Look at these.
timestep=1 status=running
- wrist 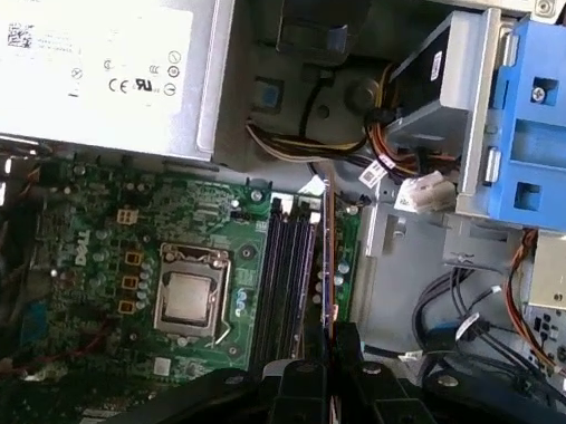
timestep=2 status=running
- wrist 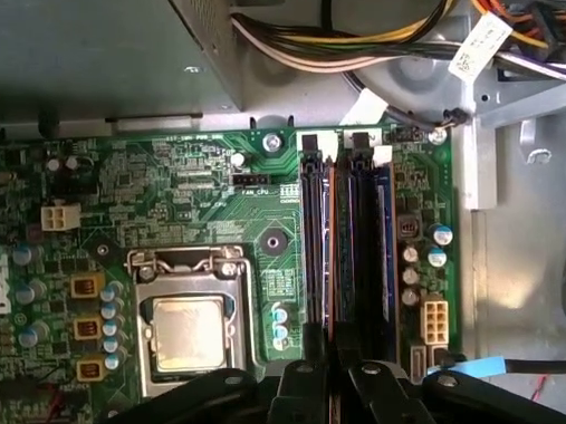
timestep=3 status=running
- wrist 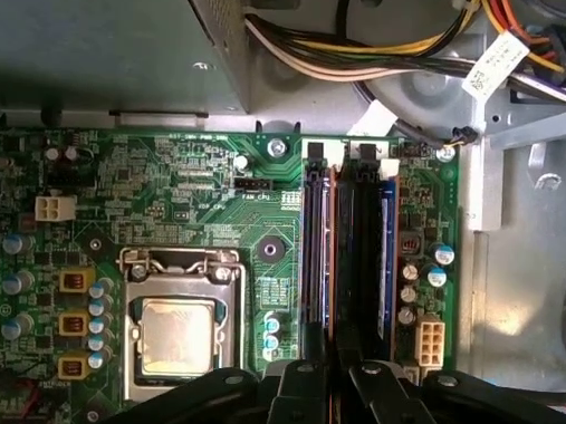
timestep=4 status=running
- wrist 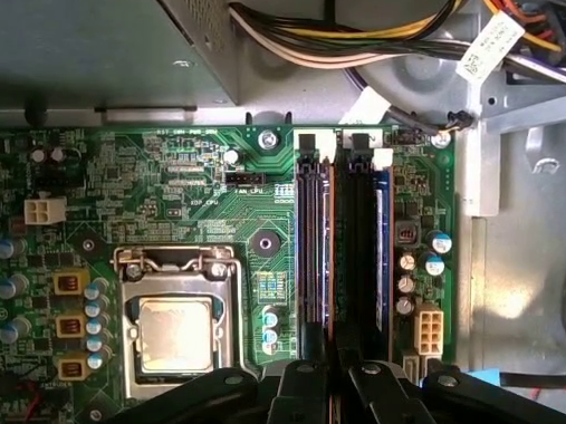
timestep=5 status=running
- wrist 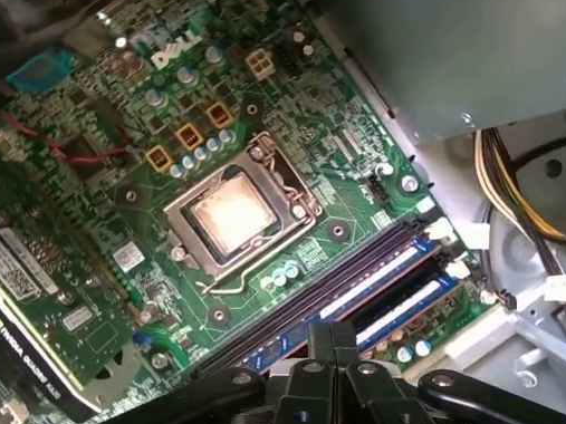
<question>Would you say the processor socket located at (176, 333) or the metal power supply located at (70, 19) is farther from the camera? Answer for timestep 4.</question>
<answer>The processor socket.</answer>
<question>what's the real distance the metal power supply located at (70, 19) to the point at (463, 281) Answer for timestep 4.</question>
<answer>18.4cm.</answer>
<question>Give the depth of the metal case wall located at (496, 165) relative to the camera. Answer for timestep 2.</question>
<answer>20.7cm.</answer>
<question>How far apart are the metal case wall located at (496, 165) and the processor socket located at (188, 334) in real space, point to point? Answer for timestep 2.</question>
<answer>16.2cm.</answer>
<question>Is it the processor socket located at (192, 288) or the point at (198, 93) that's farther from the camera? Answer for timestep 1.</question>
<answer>The processor socket located at (192, 288).</answer>
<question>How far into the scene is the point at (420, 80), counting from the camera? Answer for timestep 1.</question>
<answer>22.1cm.</answer>
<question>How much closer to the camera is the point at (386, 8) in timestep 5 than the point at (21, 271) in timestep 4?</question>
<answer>3.4cm.</answer>
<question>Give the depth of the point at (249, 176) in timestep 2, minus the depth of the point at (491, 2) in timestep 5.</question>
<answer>8.6cm.</answer>
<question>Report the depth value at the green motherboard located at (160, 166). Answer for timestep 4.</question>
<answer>18.5cm.</answer>
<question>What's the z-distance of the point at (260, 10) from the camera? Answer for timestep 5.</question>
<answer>21.6cm.</answer>
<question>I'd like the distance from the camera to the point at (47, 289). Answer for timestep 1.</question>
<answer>33.3cm.</answer>
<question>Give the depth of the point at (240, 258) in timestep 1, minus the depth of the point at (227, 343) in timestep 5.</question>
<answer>10.4cm.</answer>
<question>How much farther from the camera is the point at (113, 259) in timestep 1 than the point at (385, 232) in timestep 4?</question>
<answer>17.9cm.</answer>
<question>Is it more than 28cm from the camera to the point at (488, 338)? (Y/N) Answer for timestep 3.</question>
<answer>N.</answer>
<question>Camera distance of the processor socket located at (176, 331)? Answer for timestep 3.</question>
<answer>18.7cm.</answer>
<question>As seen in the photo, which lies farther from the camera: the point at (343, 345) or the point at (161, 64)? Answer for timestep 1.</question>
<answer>The point at (161, 64).</answer>
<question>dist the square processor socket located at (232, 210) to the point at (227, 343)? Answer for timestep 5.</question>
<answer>6.9cm.</answer>
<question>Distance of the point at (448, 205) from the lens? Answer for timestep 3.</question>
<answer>18.9cm.</answer>
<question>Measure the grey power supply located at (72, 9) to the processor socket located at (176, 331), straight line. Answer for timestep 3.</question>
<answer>13.6cm.</answer>
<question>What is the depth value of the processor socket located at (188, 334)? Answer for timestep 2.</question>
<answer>19.3cm.</answer>
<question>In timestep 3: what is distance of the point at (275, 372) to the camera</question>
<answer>12.1cm.</answer>
